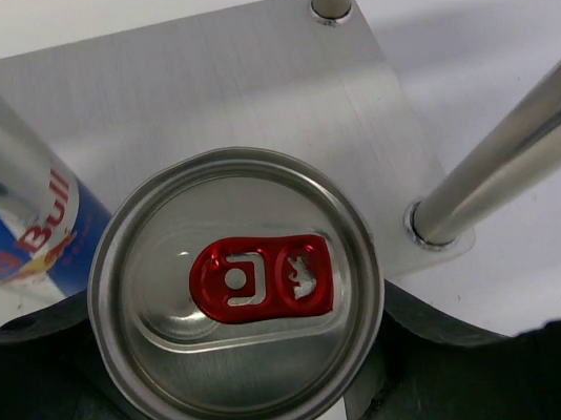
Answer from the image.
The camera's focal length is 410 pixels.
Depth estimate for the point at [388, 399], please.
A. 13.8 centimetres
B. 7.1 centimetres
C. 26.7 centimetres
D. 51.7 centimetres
B
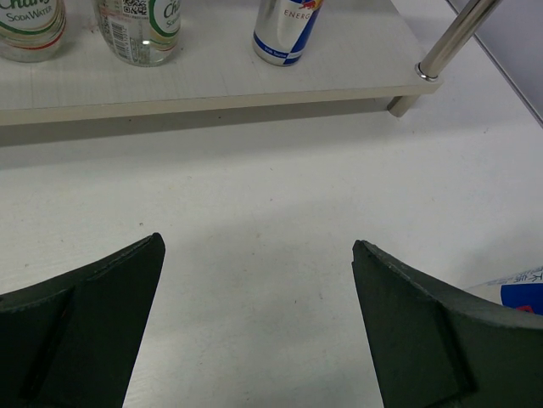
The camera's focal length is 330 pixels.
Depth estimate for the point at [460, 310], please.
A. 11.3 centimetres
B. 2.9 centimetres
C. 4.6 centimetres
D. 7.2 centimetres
D
